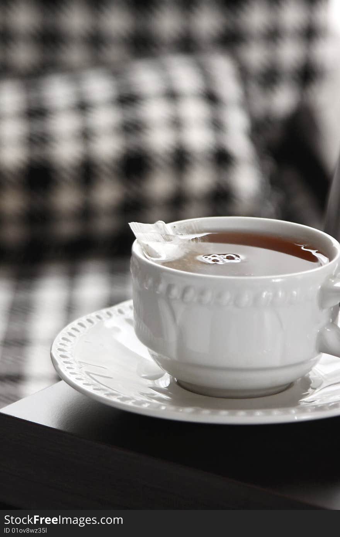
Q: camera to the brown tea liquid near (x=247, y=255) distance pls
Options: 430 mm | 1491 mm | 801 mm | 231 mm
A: 430 mm
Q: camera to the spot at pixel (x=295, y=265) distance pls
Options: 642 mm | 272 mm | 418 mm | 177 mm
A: 418 mm
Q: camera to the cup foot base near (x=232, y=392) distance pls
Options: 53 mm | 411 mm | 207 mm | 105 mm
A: 411 mm
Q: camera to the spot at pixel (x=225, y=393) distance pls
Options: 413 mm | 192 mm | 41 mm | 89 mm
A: 413 mm
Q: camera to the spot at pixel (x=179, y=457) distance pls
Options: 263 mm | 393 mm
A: 393 mm
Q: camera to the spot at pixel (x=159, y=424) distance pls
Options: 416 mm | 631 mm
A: 416 mm
